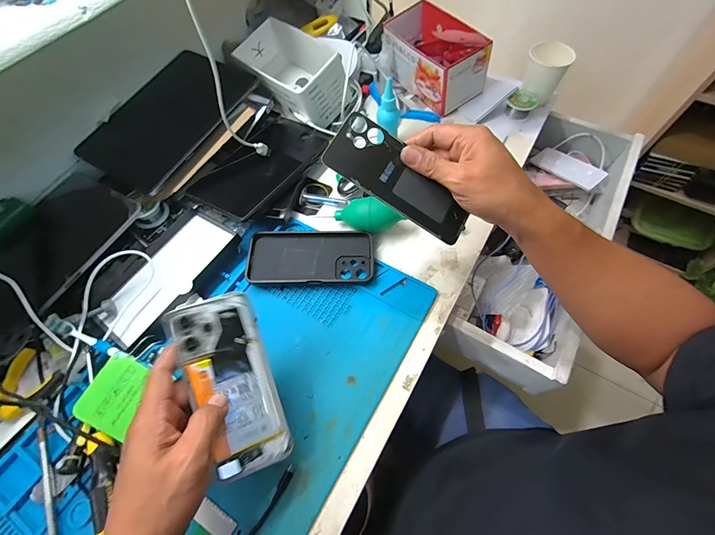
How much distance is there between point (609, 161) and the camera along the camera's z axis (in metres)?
0.629

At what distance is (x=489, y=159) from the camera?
0.311m

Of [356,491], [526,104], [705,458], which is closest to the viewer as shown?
[705,458]

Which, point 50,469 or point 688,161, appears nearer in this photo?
point 50,469

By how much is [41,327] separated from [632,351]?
0.646 m

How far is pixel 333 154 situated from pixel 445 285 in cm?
22.9

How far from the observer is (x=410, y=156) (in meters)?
0.342

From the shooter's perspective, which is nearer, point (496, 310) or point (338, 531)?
point (338, 531)

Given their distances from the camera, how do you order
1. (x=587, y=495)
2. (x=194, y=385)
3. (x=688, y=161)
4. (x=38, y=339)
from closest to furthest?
(x=587, y=495)
(x=194, y=385)
(x=38, y=339)
(x=688, y=161)

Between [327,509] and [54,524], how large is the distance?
27.5 centimetres

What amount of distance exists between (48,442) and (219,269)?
0.260m

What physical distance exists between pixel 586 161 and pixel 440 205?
1.522 feet

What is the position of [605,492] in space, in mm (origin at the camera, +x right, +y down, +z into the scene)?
(162, 147, 217)

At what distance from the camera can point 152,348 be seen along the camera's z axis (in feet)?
1.330

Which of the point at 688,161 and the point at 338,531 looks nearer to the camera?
the point at 338,531

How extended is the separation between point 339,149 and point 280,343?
245mm

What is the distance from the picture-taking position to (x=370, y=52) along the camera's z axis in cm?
60.6

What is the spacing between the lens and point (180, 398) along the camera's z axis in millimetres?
304

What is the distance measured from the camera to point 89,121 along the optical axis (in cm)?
49.8

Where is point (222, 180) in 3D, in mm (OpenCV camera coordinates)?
(-223, -144, 547)

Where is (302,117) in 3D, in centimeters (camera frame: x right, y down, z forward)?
(-9.1, -25.2, 55.5)

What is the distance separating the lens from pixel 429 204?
348 millimetres

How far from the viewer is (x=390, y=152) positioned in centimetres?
34.9
